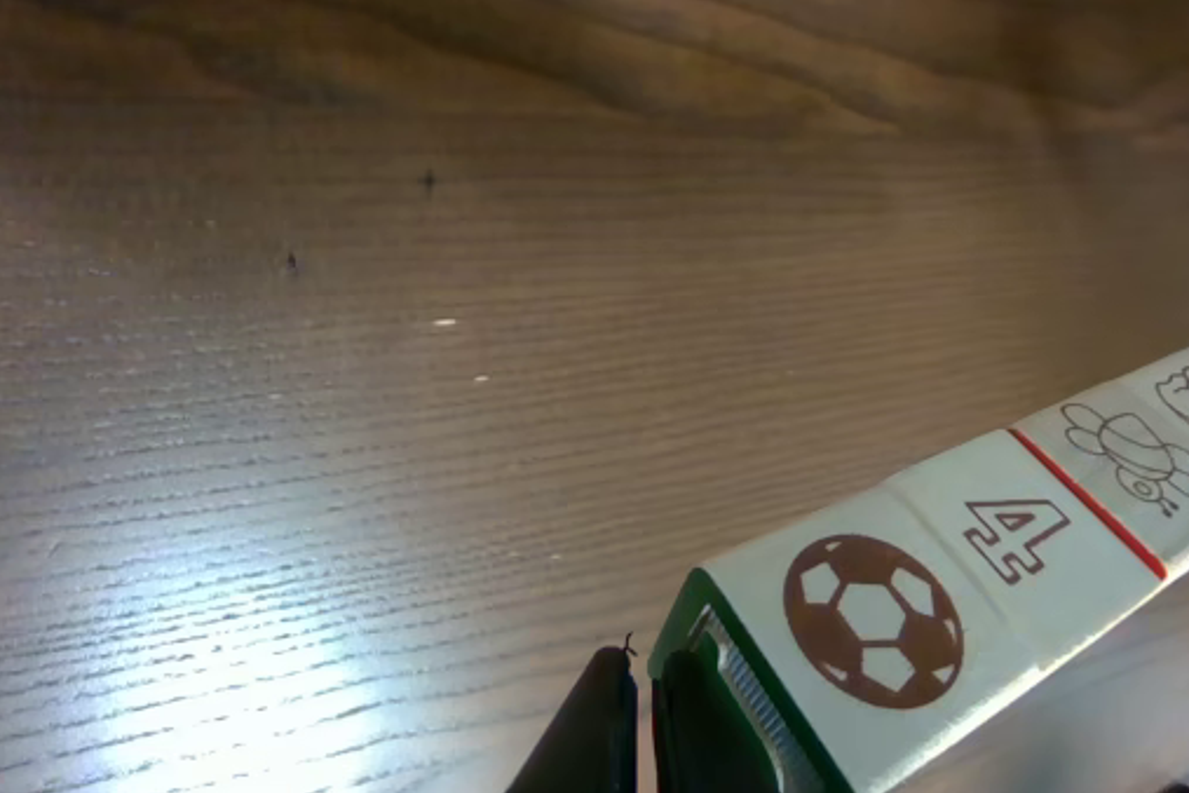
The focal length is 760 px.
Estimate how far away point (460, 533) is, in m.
0.21
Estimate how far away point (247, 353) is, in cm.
17.6
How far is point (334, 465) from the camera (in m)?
0.19
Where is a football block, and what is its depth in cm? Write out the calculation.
Location: (880, 620)
Opposite edges: (919, 462), (1062, 660)
Apparent size = √((1062 - 919)² + (660 - 462)²) = 244 px
Physical size ≈ 2.8 cm
Depth = focal length · physical size / apparent size = 760 · 2.8 / 244 = 8.7 cm
